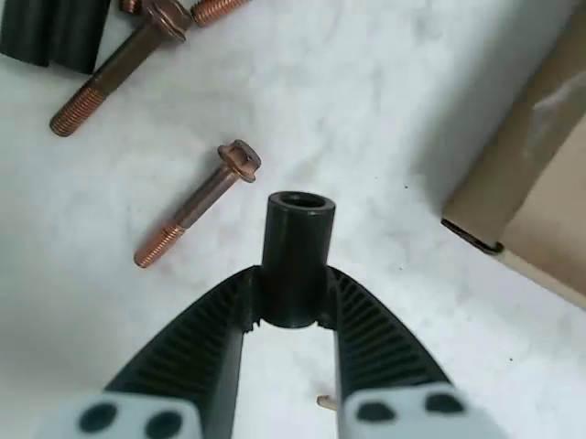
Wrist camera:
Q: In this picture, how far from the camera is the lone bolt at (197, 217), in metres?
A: 0.18 metres
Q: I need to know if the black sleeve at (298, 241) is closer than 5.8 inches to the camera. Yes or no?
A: yes
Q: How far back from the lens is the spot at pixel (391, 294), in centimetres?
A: 19 centimetres
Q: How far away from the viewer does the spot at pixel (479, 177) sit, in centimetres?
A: 17 centimetres
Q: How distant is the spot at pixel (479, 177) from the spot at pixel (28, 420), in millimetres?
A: 246 millimetres
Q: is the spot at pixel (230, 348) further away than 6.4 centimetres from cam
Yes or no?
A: yes
